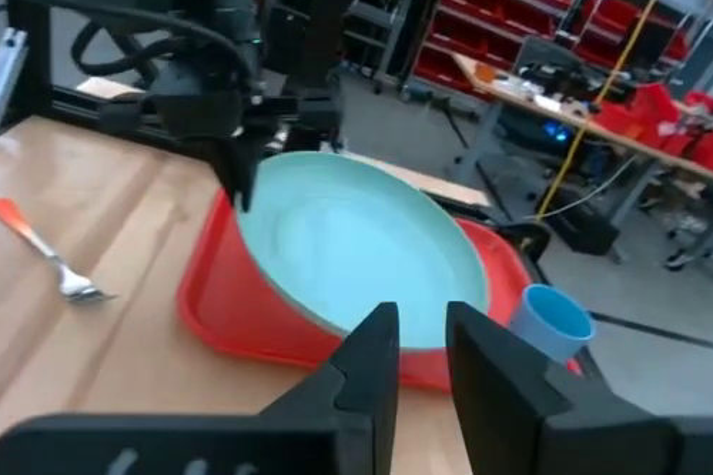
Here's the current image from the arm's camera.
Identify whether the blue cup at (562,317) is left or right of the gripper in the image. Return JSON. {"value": "right"}
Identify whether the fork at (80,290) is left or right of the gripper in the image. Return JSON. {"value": "left"}
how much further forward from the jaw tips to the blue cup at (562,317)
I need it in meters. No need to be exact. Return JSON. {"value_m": 0.33}
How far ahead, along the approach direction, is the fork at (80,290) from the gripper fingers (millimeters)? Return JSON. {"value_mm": 268}
